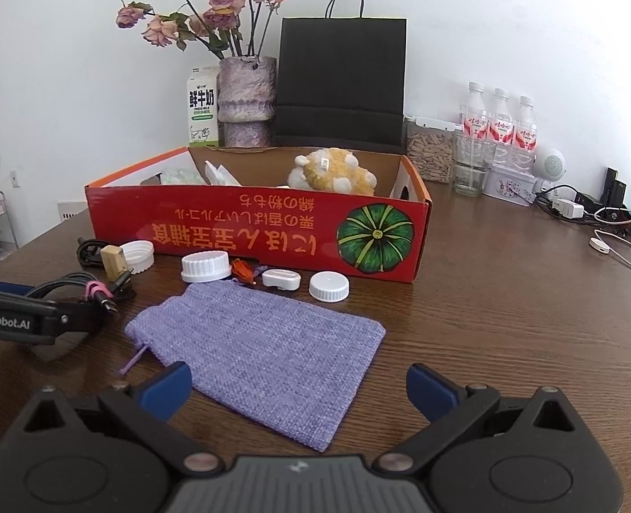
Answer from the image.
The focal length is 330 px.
point [309, 63] camera depth: 22.9 inches.
depth reading for the mauve vase @ [247, 99]: 24.6 inches.
Distance (point [97, 70], point [258, 190]): 39.3 inches.
true distance point [480, 34] to the mauve vase @ [247, 99]: 21.2 inches.
point [163, 90] distance from viewpoint: 30.2 inches.
distance between point [309, 63] and point [163, 90]: 17.9 inches.
